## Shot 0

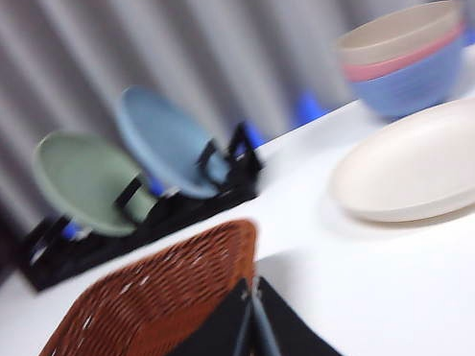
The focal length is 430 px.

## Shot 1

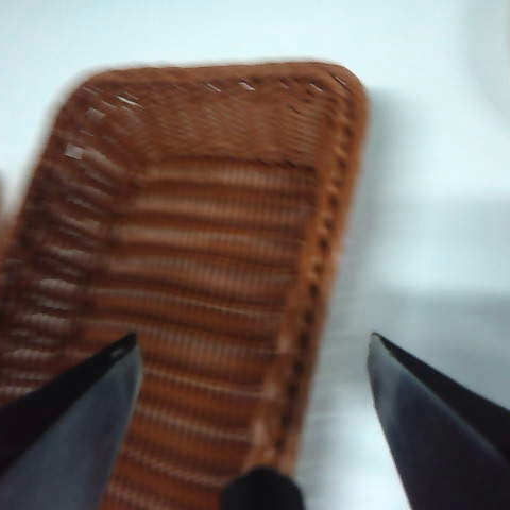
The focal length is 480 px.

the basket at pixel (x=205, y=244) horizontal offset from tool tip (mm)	left: 32
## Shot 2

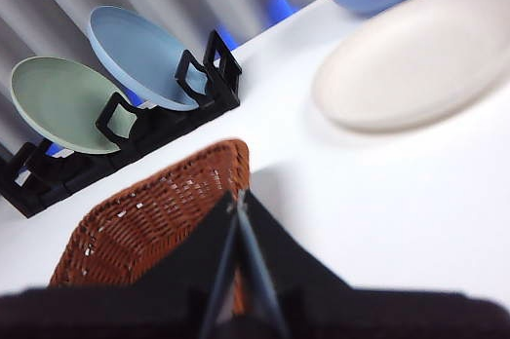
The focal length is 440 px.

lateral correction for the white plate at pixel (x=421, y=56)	right
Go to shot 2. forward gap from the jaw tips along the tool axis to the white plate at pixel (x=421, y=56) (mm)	327
